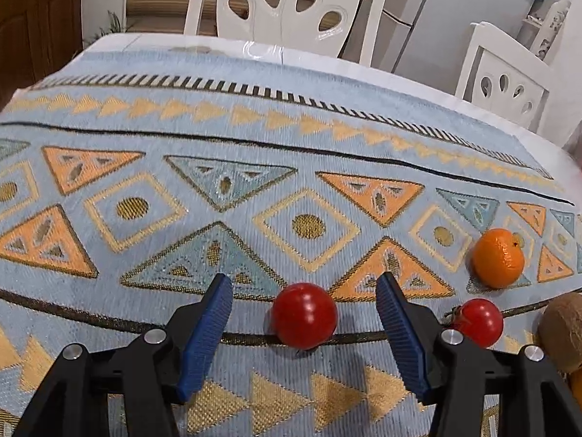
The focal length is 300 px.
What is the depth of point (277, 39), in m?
0.489
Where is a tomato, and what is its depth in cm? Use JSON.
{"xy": [303, 313], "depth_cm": 11.2}
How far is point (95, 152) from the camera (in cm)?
16.1
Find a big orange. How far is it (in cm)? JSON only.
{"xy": [496, 256], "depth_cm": 16.3}
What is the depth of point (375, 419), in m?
0.107
